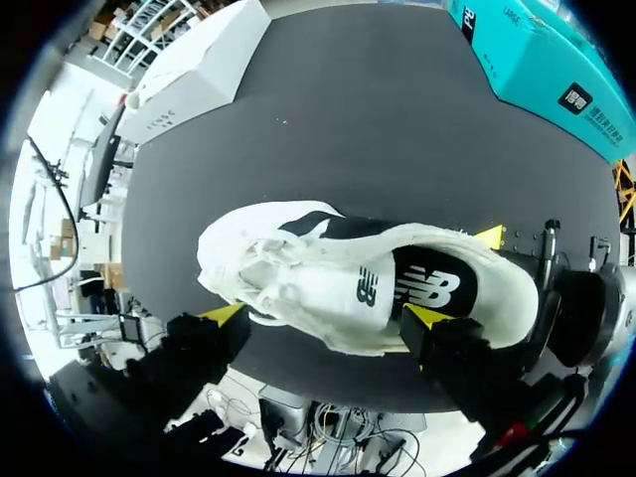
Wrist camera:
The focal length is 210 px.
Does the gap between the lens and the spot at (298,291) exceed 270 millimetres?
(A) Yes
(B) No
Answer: (B) No
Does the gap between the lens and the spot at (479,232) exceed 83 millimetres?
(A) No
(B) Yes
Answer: (B) Yes
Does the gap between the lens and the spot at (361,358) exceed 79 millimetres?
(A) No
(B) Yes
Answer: (B) Yes
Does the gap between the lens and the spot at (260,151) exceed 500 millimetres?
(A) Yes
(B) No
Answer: (B) No
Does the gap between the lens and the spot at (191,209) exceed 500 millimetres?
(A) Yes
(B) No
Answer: (B) No
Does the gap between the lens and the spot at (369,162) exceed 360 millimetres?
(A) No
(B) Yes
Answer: (A) No
